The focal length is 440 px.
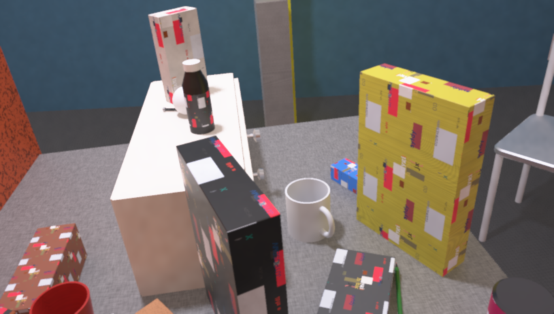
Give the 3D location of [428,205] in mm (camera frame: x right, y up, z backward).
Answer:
(240, -76, -700)

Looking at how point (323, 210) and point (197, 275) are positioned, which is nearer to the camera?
point (197, 275)

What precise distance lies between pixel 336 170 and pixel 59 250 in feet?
1.859

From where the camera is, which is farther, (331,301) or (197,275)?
(197,275)

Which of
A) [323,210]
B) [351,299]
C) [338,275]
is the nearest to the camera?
[351,299]

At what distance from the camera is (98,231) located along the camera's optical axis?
902 millimetres

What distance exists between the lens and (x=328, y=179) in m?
1.010

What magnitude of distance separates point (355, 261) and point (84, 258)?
498 millimetres

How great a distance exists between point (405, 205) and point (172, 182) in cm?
38.6

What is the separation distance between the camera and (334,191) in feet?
3.166

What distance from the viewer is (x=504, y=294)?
1.816 ft

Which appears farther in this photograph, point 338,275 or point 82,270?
point 82,270

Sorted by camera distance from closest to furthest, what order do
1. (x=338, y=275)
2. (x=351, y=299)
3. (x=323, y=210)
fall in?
(x=351, y=299)
(x=338, y=275)
(x=323, y=210)

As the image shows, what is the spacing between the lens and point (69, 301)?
65.3 centimetres

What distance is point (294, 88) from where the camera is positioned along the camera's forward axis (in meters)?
2.744

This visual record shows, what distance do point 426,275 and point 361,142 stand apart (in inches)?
9.81

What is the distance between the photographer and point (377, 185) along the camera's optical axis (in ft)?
2.584

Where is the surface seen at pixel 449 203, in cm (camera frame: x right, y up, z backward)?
(26.0, -7.0, -66.3)

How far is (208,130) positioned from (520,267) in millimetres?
1544

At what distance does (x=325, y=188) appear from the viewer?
836 millimetres

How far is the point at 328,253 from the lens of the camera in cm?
79.8

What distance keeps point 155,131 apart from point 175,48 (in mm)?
181

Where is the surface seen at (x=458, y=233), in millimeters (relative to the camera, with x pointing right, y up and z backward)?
(289, -121, -702)
